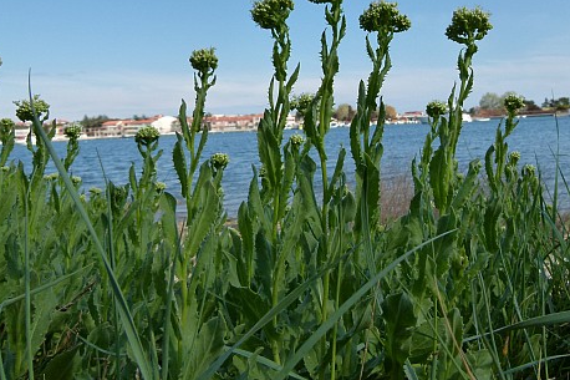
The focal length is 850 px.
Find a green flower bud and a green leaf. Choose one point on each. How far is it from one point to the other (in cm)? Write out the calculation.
Green flower bud: pixel (468, 25), depth ≈ 62.0 cm
Green leaf: pixel (398, 327), depth ≈ 46.4 cm
Offset across the image ≈ 18.7 cm
Depth offset = 62.0 − 46.4 = 15.6 cm
Straight-line distance = √(offset across the image² + depth offset²) = √(18.7² + 15.6²) = 24.4 cm
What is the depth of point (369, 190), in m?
0.498
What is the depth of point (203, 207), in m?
0.493
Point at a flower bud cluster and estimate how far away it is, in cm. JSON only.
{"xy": [383, 18], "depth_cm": 57.8}
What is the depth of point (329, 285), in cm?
49.2
